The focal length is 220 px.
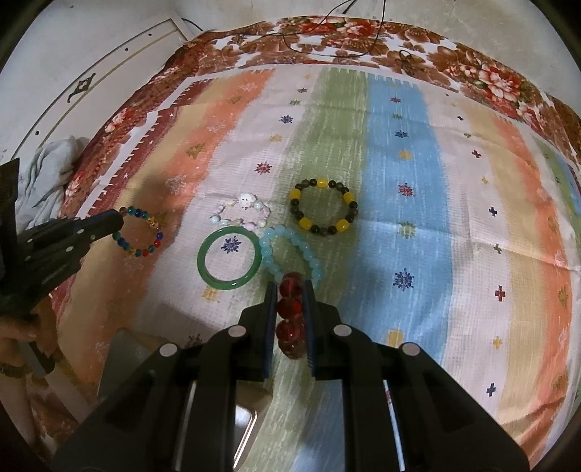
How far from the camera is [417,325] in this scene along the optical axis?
0.182 meters

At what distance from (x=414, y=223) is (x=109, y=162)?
62.7 cm

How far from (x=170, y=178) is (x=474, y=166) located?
49.6 cm

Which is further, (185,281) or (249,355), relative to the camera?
(185,281)

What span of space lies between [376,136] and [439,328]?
0.279 m

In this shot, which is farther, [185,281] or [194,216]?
[194,216]

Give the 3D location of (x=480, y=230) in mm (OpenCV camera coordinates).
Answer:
(245, -5, 210)

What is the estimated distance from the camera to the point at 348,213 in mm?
249

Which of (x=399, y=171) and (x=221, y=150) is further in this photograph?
(x=221, y=150)

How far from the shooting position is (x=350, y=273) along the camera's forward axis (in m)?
0.219

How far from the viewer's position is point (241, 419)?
0.110 m

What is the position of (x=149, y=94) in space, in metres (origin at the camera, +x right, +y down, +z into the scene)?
(-0.468, -0.465, 0.519)

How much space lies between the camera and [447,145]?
280 mm

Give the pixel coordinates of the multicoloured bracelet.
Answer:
(142, 232)

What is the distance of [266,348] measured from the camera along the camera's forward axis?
75 mm

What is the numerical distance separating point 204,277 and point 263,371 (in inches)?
7.47

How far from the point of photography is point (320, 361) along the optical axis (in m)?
0.068

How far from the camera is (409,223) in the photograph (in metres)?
0.232
